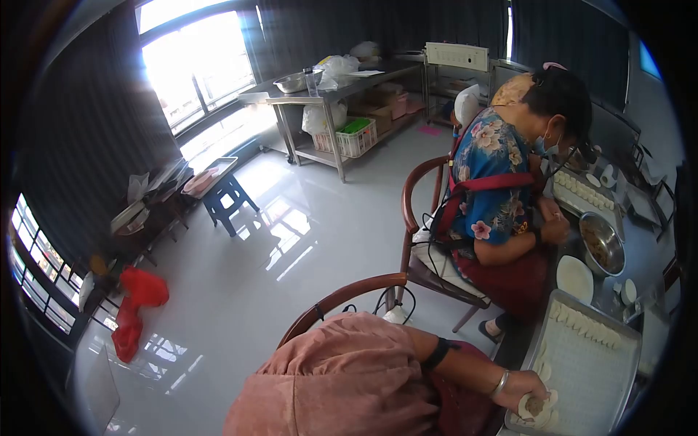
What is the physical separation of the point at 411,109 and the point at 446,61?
78.4cm

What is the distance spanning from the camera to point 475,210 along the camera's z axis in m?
0.493

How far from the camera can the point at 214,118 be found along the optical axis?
197.0cm

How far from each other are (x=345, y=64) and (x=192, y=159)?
9.276 ft

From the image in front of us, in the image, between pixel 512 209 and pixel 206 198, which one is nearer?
pixel 512 209

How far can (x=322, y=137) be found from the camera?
5.996ft

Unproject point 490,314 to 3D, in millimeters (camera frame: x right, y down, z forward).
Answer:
(800, 563, 1009)

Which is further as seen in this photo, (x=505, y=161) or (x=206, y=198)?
(x=206, y=198)

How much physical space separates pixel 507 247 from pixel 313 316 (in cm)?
50.5

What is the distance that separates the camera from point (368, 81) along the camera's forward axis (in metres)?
2.096

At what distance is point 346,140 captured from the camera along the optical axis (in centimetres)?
170.5

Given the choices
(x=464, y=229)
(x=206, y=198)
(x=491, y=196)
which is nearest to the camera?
(x=491, y=196)

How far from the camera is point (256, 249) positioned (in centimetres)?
180.0

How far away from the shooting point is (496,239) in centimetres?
46.0

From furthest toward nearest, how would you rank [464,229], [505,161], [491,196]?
[464,229] → [491,196] → [505,161]

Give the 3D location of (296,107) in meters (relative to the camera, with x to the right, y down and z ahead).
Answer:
(-0.469, -0.933, 1.730)

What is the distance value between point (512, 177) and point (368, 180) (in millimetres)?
1676

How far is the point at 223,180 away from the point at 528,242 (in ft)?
5.925

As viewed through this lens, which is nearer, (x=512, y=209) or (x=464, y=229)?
(x=512, y=209)

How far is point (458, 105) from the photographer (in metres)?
0.951

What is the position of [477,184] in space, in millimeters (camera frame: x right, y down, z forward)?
(287, -72, 447)

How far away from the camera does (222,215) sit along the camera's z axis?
1.596 metres

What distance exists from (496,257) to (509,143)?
0.295 metres
